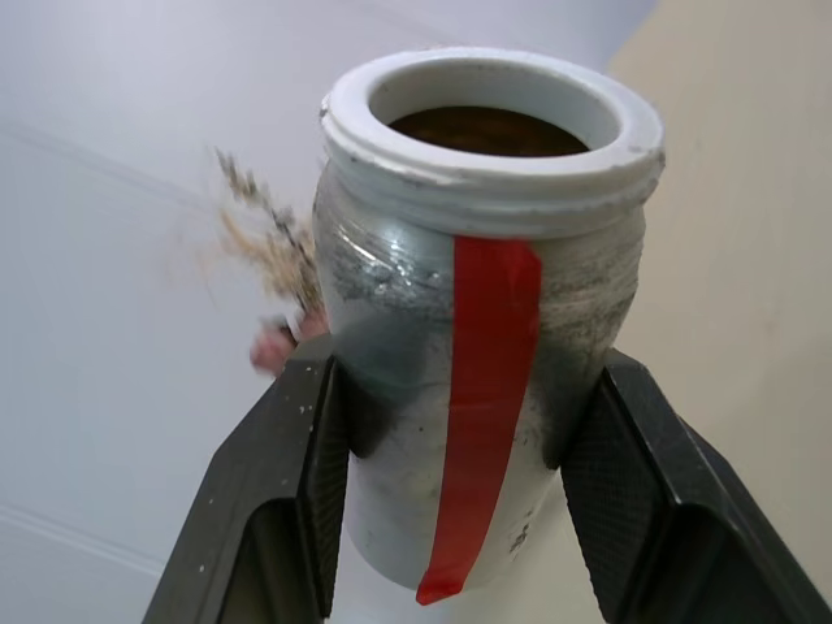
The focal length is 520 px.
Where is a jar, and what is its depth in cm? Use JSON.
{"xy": [403, 198], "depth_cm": 5.6}
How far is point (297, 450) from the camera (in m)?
0.063
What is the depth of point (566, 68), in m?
0.070
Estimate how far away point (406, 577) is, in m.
0.103
